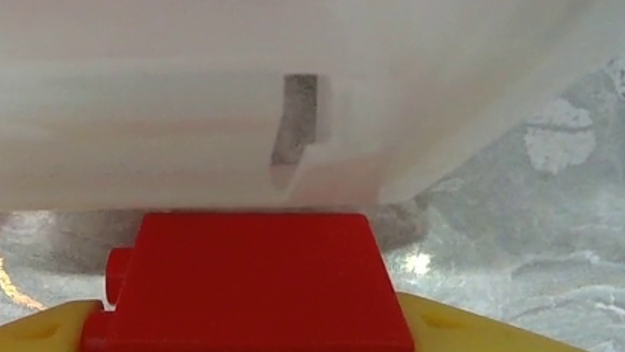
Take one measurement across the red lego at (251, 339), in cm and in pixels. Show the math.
Real span ≈ 4.2 cm
Edge pixels: (83, 339), (411, 339)
Apparent span = 411 − 83 = 328 px
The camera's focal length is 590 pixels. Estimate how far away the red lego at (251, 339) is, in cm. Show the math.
Distance from the camera = focal length × real span / apparent span = 590 × 4.2 / 328 = 7.6 cm
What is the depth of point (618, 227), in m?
0.103
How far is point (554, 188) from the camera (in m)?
0.100
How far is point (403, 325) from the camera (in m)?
0.073
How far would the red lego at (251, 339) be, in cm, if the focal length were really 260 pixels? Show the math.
Distance from the camera = focal length × real span / apparent span = 260 × 4.2 / 328 = 3.3 cm
